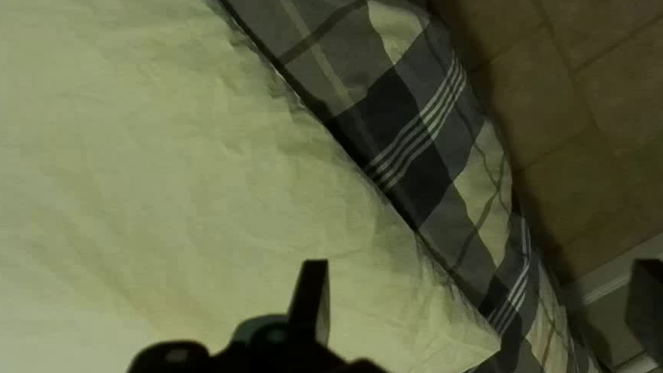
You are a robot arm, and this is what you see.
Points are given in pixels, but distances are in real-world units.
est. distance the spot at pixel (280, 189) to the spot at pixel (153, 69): 0.14 meters.
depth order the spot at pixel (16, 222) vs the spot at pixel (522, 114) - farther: The spot at pixel (522, 114).
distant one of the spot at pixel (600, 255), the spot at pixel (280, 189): The spot at pixel (600, 255).
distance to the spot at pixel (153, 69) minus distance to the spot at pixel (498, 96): -0.78 meters.
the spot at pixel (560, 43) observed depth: 1.18 meters.
